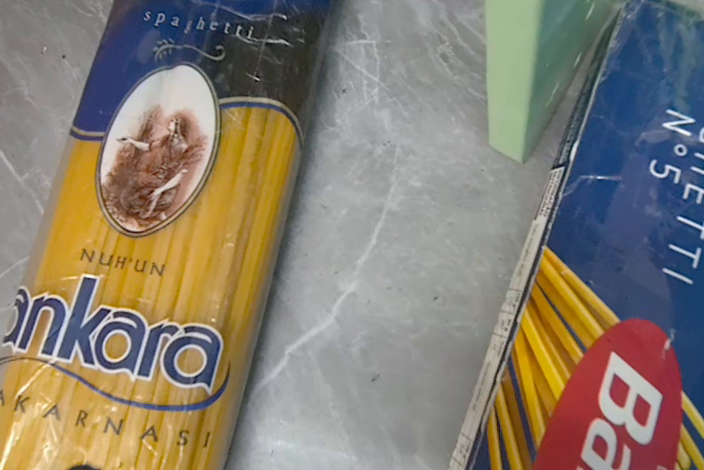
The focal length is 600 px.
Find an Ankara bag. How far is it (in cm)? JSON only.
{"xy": [149, 284], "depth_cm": 18.5}
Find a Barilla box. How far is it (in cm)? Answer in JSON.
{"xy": [650, 376], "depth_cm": 15.2}
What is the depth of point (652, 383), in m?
0.152
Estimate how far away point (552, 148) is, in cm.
21.4
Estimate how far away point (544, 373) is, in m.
0.157
